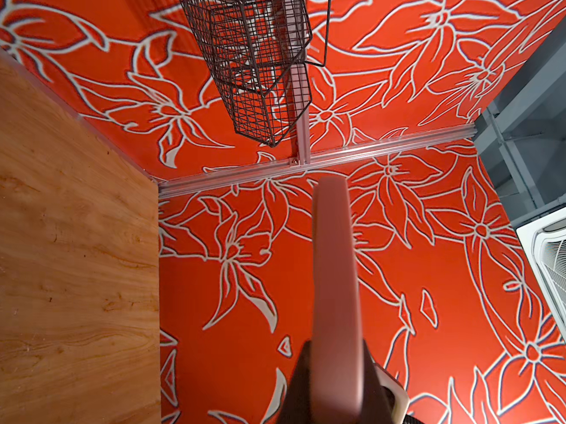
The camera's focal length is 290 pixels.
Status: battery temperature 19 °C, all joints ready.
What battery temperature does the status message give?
19 °C
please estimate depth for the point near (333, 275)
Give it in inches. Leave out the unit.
2.9
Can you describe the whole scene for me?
The view is filled mostly by a red surface covered in white-outlined flowers, with a pale metal strip running across it. A plain wooden surface is on the left, a black wire basket is at the top, and grey and white structures are at the right edge. A blurry pinkish-brown bar, probably part of the gripper, rises from the bottom of the picture.
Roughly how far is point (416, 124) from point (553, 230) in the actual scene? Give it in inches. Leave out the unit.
70.6
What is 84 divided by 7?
12
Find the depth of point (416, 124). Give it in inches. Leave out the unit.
30.4
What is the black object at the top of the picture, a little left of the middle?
It is a black wire basket.
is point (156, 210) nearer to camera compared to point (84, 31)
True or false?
False.
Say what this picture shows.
It shows a red floral-patterned surface beside a wooden panel, with a black wire basket at the top and a blurry pinkish bar in front.
